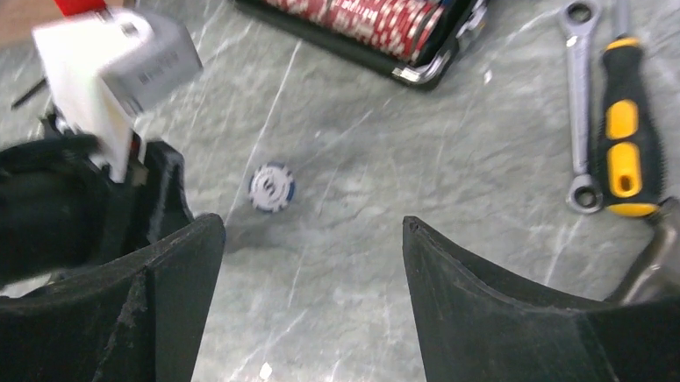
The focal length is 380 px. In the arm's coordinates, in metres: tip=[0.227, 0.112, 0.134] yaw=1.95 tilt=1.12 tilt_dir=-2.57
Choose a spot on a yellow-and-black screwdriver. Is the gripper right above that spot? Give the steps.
Yellow-and-black screwdriver: pixel (629, 154)
Where the gripper would land: (387, 237)
Error right in the image ≈ 0.138 m
Error up in the image ≈ 0.040 m
Image right, in the arm's axes = (cos(yaw), sin(yaw)) = (cos(1.95), sin(1.95)) = (-0.370, 0.929)
Image up, in the arm's axes = (-sin(yaw), cos(yaw)) = (-0.929, -0.370)
Move = error right × image right + error up × image up = 0.138 × (-0.370, 0.929) + 0.040 × (-0.929, -0.370) = (-0.088, 0.113) m
Target = tip + move = (0.227, 0.112) + (-0.088, 0.113) = (0.139, 0.225) m
Length of the move = √((-0.088)² + 0.113²) = 0.143 m
Lined up (within 0.02 m)? 0.143 ≥ 0.02, so no
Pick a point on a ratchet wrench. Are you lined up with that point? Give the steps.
Ratchet wrench: pixel (580, 14)
Where the gripper would land: (387, 237)
Error right in the image ≈ 0.134 m
Error up in the image ≈ 0.141 m
Image right, in the arm's axes = (cos(yaw), sin(yaw)) = (cos(1.95), sin(1.95)) = (-0.370, 0.929)
Image up, in the arm's axes = (-sin(yaw), cos(yaw)) = (-0.929, -0.370)
Move = error right × image right + error up × image up = 0.134 × (-0.370, 0.929) + 0.141 × (-0.929, -0.370) = (-0.181, 0.072) m
Target = tip + move = (0.227, 0.112) + (-0.181, 0.072) = (0.046, 0.184) m
Length of the move = √((-0.181)² + 0.072²) = 0.195 m
Lined up (within 0.02 m)? 0.195 ≥ 0.02, so no
